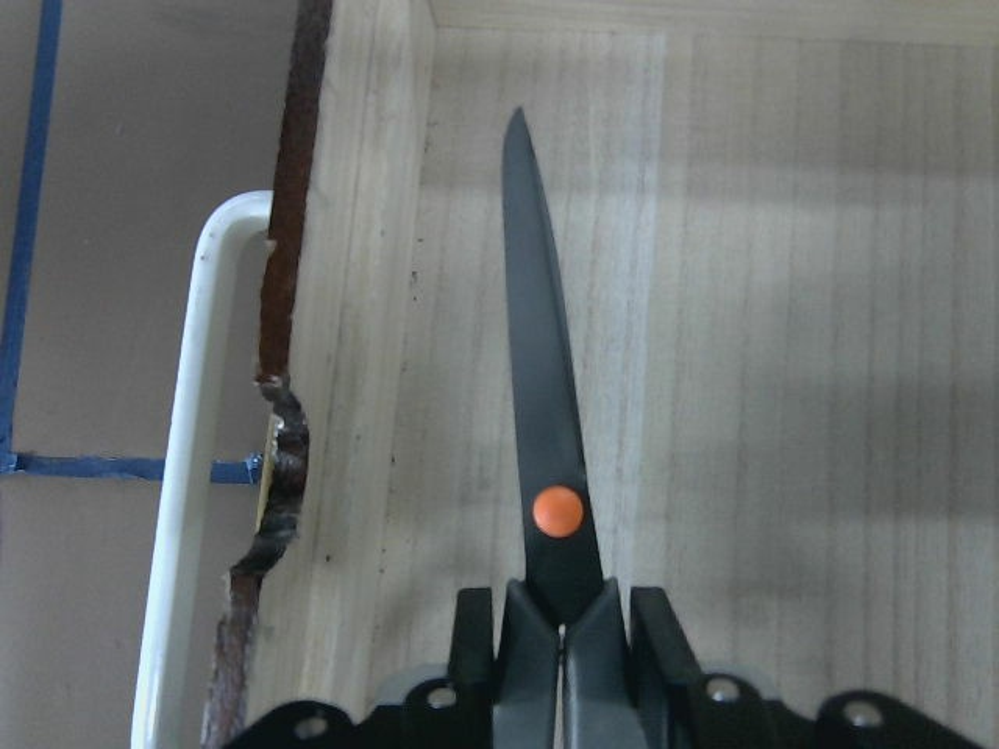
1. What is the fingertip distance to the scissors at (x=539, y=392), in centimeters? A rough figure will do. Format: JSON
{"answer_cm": 5}
